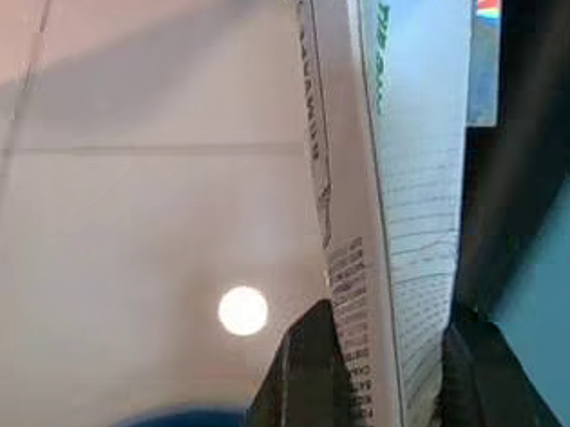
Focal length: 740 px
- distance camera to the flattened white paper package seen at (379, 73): 86 millimetres.
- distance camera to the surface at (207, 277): 886 millimetres.
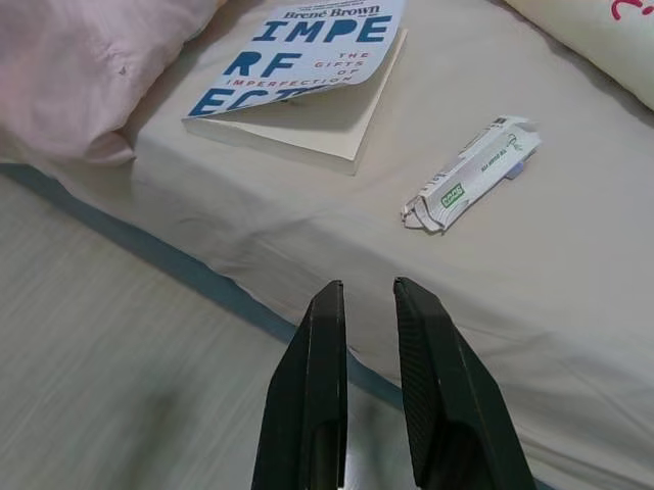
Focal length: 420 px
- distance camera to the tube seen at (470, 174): 296 millimetres.
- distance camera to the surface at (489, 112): 348 millimetres.
